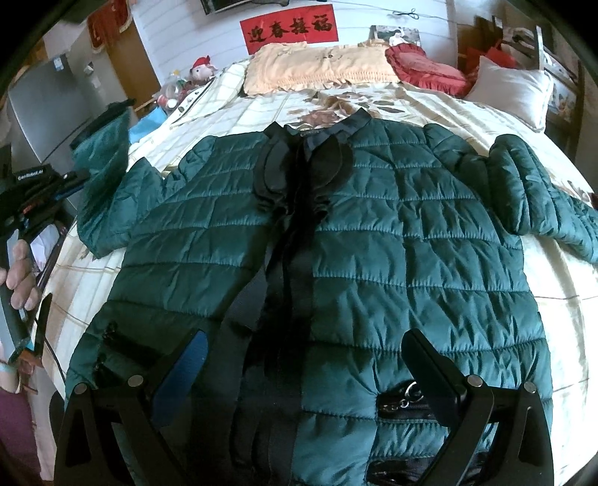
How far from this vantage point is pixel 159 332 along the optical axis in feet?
0.53

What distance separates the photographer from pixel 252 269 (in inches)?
7.01

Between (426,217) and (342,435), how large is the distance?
0.606 ft

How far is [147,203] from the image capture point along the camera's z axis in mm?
268

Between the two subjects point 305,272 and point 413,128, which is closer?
point 305,272

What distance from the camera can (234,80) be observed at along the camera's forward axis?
76.9cm

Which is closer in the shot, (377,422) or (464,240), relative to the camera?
(377,422)

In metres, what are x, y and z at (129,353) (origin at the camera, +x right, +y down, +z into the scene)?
(-0.158, 0.081, 0.157)

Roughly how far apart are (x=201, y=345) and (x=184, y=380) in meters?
0.02

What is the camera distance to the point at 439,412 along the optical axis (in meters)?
0.06

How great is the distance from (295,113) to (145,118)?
86.6 cm

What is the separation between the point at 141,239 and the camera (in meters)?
0.24

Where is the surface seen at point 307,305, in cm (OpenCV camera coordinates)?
(0.4, 2.7, 15.5)

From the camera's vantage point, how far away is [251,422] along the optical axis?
116 millimetres

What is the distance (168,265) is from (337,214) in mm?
170

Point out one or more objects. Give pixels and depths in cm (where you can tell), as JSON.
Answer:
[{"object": "red cushion", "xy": [422, 63]}, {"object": "cream checked bedspread", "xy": [232, 100]}, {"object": "white pillow", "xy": [512, 89]}, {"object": "sleeve cuff", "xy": [100, 146]}, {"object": "orange pillow", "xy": [318, 67], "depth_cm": 68.7}, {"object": "dark green quilted jacket", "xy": [373, 243], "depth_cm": 17.4}]

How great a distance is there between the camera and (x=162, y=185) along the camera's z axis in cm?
28.1

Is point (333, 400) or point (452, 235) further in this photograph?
point (452, 235)
